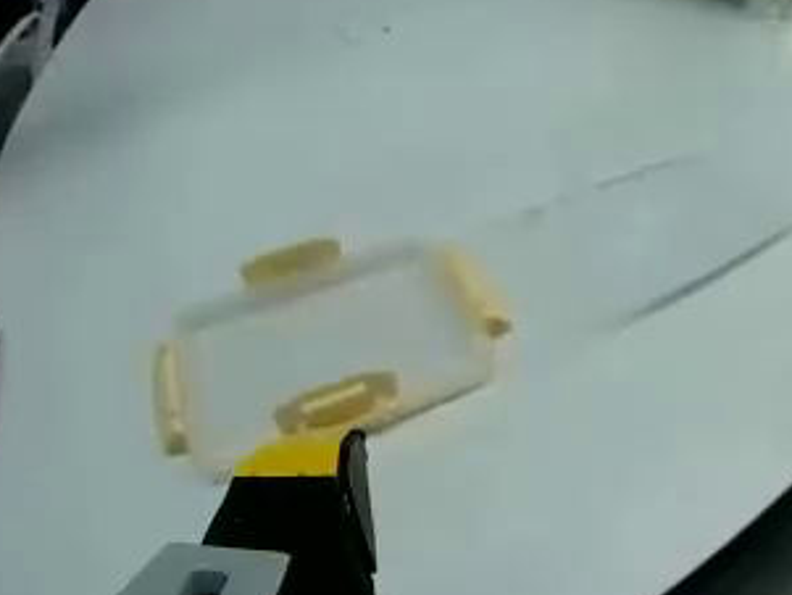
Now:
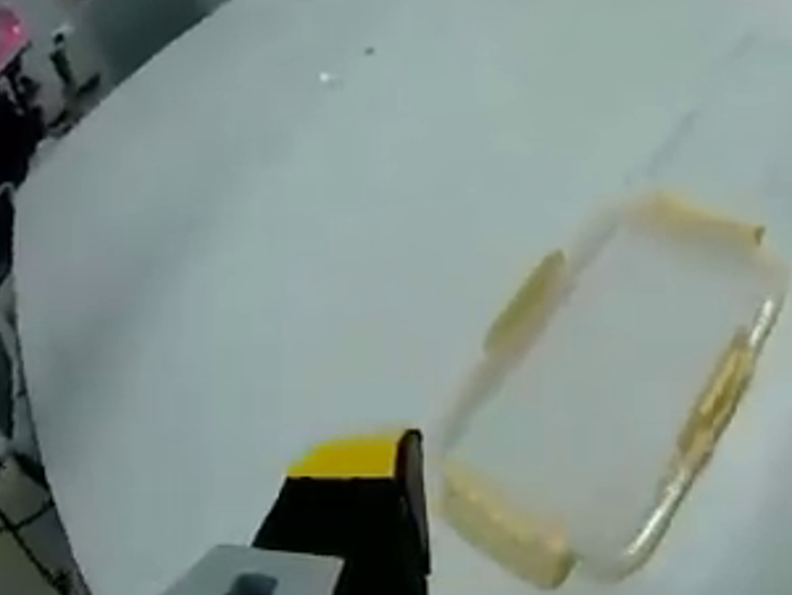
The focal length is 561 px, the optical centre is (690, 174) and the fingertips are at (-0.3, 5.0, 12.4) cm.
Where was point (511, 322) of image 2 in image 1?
[266, 271]
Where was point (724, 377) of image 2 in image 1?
[340, 397]
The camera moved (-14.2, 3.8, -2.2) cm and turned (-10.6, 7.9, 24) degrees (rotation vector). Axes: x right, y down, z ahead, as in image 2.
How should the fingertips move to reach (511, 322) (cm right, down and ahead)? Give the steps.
Match in image 1: (266, 271)
Lens distortion: too large to triangulate
Depth by eye: about 24.1 cm
Right of the camera: about -8.2 cm
Down from the camera: about 6.8 cm
Offset = (right, down, depth) - fingertips = (-8.2, 6.8, 24.1) - (-0.3, 5.0, 12.4) = (-7.9, 1.8, 11.7) cm
Would closing now pinch that exact spot? no
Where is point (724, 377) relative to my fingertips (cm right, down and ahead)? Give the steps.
Match in image 1: (340, 397)
Lens distortion: too large to triangulate
Depth by eye: about 21.0 cm
Right of the camera: about 1.3 cm
Down from the camera: about 8.0 cm
Offset = (right, down, depth) - fingertips = (1.3, 8.0, 21.0) - (-0.3, 5.0, 12.4) = (1.6, 3.0, 8.6) cm
Would closing now pinch that exact spot? no
